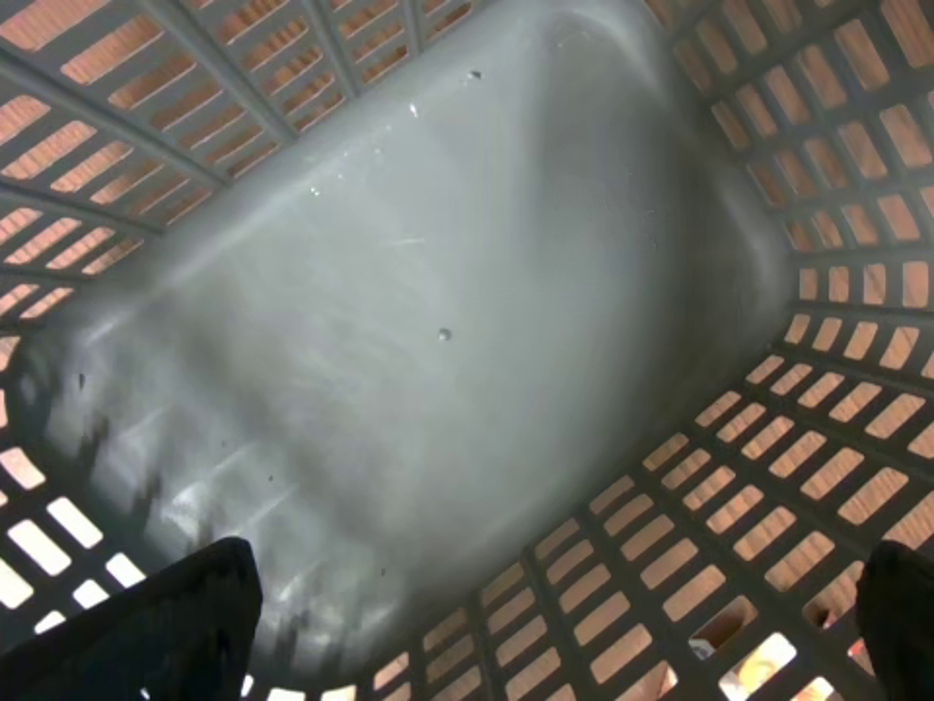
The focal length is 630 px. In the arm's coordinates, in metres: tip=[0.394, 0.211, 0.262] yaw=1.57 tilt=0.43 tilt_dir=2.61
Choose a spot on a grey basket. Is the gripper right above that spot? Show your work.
Grey basket: at (415, 314)
Where the gripper would land: (451, 382)
Gap right in the picture: about -0.016 m
Gap up in the picture: about 0.033 m
Picture right, in the arm's axes = (cos(yaw), sin(yaw)) = (cos(1.57), sin(1.57)) = (0.001, 1.000)
Picture up, in the arm's axes = (-sin(yaw), cos(yaw)) = (-1.000, 0.001)
Move = gap right * picture right + gap up * picture up = -0.016 * (0.001, 1.000) + 0.033 * (-1.000, 0.001) = (-0.033, -0.016) m
Goal = tip + move = (0.394, 0.211) + (-0.033, -0.016) = (0.361, 0.195) m
Length of the move = sqrt((-0.033)^2 + (-0.016)^2) = 0.037 m
Lined up (within 0.02 m)? 0.037 >= 0.02, so no
